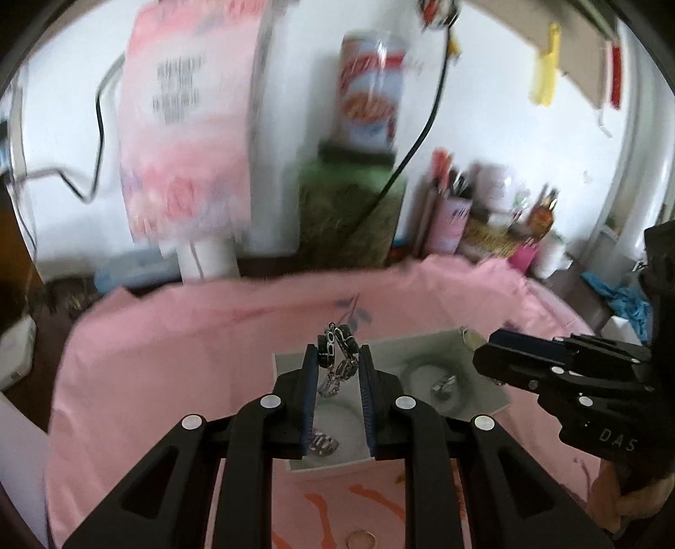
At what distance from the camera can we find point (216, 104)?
6.03 inches

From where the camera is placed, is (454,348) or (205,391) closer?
(205,391)

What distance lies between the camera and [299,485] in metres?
0.15

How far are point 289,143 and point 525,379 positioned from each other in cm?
32.1

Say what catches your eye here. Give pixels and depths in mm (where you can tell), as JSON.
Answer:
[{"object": "grey tray", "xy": [498, 397], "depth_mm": 185}, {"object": "gold ring", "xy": [361, 539]}]

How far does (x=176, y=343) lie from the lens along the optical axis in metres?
0.23

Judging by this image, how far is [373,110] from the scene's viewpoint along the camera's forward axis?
19.3cm

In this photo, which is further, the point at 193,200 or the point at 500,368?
the point at 193,200

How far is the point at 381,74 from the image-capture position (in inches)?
6.70

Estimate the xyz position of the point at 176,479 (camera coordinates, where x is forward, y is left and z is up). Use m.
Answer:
(0.042, 0.040, -0.048)

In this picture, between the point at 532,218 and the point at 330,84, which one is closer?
the point at 330,84

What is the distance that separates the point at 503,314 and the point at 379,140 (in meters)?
0.29

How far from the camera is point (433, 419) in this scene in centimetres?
7.0

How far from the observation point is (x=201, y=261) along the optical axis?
24.9 centimetres

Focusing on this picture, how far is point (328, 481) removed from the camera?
158 mm

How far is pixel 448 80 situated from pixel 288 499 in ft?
1.61

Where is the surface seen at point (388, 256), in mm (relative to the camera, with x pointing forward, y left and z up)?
(320, -62, 39)

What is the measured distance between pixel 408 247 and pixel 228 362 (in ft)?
1.04
